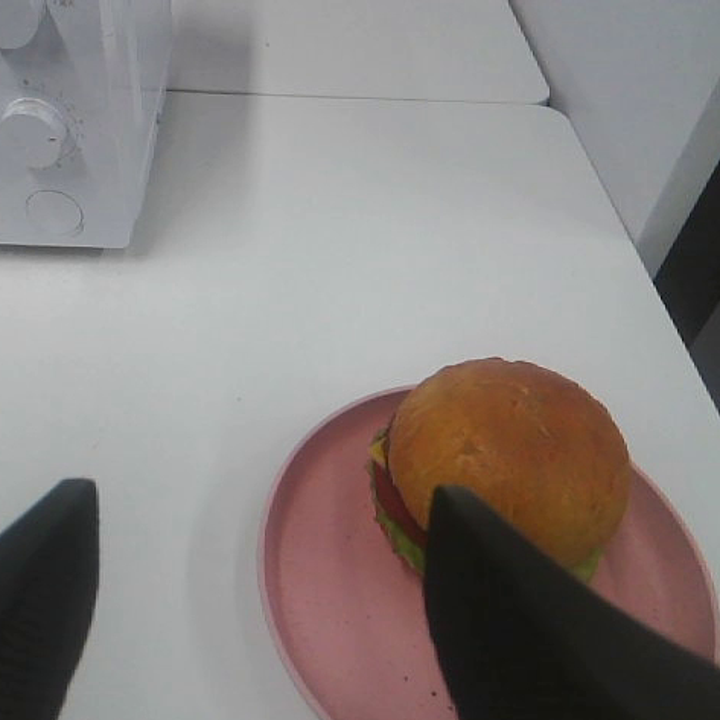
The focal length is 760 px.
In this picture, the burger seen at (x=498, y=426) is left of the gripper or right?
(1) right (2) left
1
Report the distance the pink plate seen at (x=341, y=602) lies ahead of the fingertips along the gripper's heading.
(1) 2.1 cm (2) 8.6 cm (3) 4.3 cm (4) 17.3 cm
4
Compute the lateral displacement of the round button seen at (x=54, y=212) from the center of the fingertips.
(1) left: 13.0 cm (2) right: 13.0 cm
1
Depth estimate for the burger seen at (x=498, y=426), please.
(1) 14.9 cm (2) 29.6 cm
2
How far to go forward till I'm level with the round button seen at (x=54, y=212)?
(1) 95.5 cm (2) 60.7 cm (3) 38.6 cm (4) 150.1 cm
3
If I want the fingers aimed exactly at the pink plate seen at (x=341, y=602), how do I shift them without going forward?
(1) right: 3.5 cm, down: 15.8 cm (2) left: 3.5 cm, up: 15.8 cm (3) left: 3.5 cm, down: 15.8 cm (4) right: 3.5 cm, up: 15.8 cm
1
